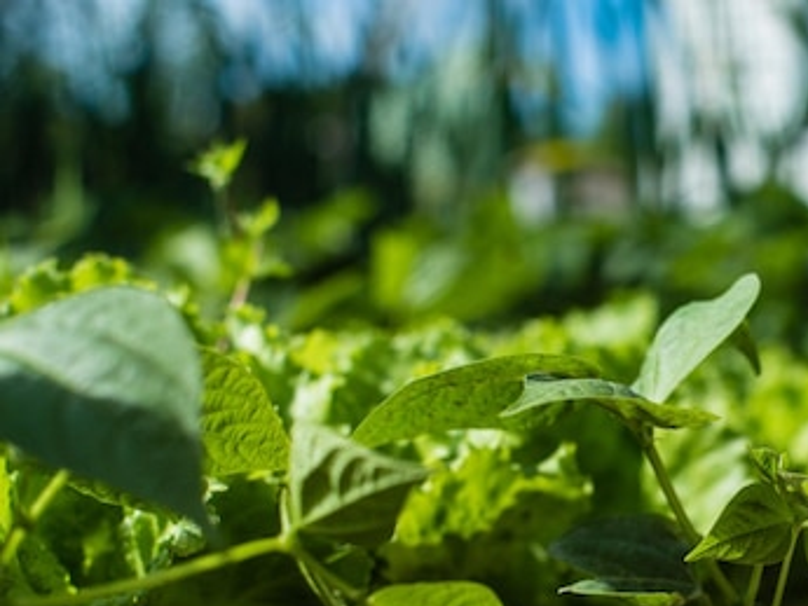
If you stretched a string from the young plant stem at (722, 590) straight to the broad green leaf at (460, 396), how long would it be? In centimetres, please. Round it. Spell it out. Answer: Sixteen centimetres
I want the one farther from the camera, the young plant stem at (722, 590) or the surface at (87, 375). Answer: The young plant stem at (722, 590)
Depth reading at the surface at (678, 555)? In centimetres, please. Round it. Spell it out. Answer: Eighty-nine centimetres
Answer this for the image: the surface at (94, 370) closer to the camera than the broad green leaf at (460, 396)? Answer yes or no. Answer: Yes
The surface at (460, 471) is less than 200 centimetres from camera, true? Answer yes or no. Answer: Yes
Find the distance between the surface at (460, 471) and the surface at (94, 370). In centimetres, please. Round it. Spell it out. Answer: Thirty-one centimetres
